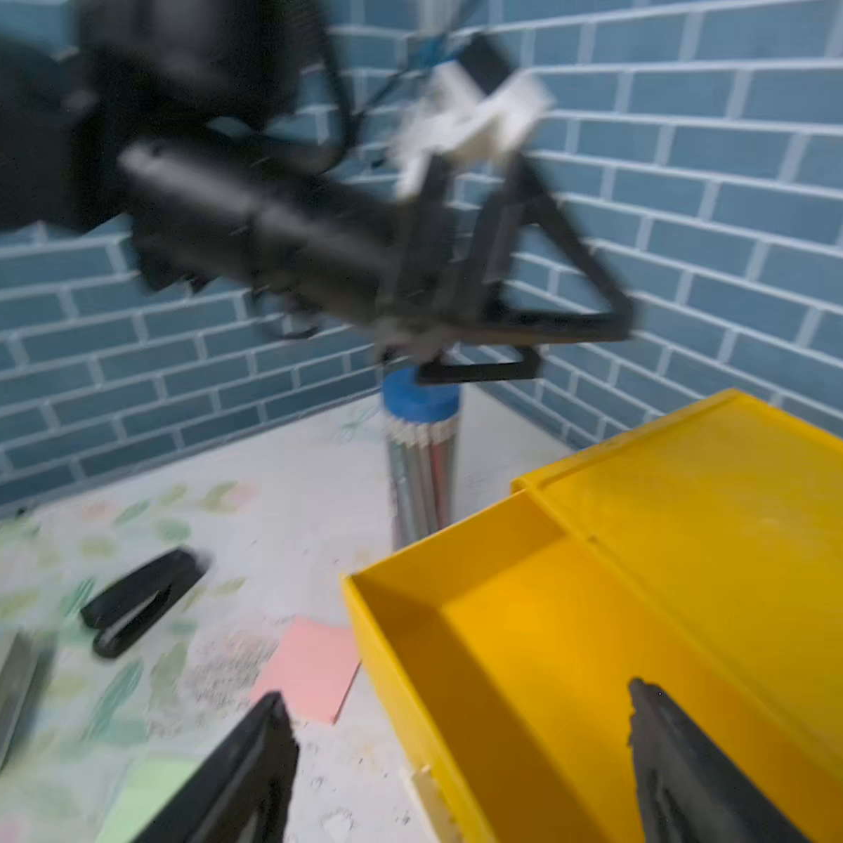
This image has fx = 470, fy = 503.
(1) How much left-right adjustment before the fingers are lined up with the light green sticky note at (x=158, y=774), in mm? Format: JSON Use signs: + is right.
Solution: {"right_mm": -220}
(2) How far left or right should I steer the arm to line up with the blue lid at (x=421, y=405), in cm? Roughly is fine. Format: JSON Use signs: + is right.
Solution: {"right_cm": -3}
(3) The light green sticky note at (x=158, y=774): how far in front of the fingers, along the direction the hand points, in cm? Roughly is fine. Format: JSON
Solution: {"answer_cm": 14}
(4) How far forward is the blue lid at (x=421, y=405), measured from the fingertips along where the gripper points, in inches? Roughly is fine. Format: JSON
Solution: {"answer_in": 11}
